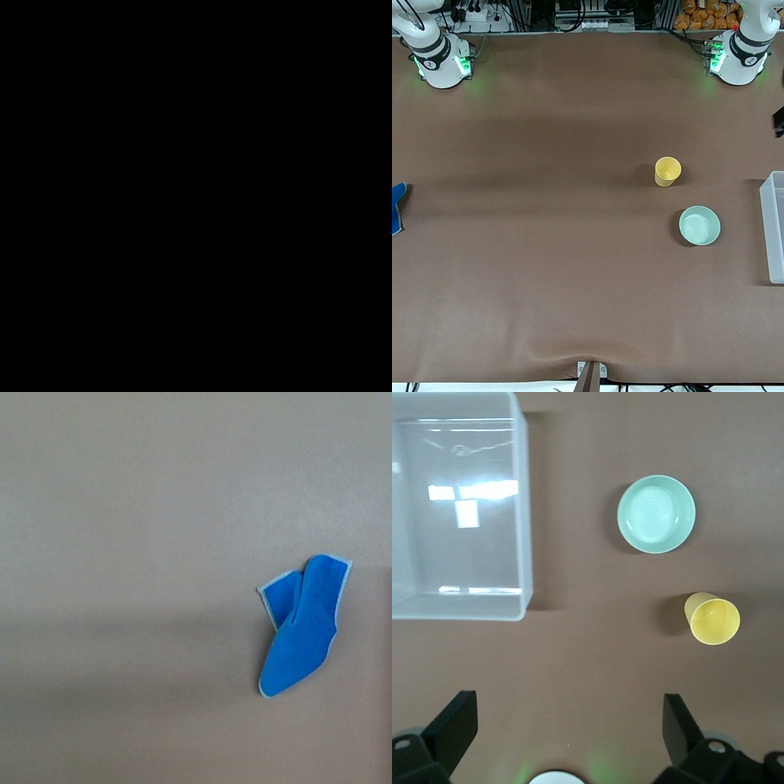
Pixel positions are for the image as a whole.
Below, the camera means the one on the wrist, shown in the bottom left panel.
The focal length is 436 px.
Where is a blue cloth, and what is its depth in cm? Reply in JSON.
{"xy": [303, 627], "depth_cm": 60.2}
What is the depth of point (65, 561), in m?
0.594
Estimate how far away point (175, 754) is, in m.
0.652
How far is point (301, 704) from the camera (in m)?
0.641
